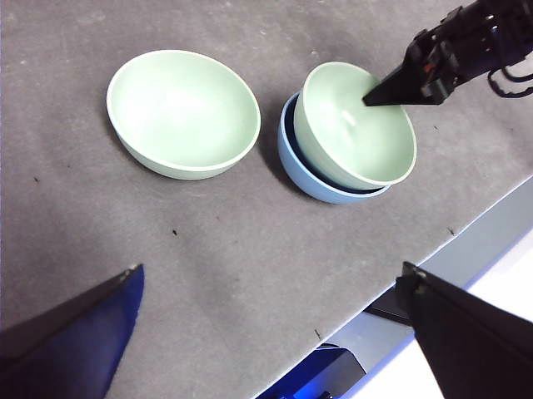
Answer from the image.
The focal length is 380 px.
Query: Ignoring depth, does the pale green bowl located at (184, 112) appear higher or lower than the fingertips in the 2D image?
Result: Higher
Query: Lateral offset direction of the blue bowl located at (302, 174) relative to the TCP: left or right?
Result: Right
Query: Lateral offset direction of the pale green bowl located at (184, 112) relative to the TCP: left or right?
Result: Left
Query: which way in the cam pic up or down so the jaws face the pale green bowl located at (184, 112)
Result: Up
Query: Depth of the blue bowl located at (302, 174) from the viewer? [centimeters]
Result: About 35.5 centimetres
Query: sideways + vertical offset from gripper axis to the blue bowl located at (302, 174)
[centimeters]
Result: Right 2.8 centimetres, down 3.0 centimetres
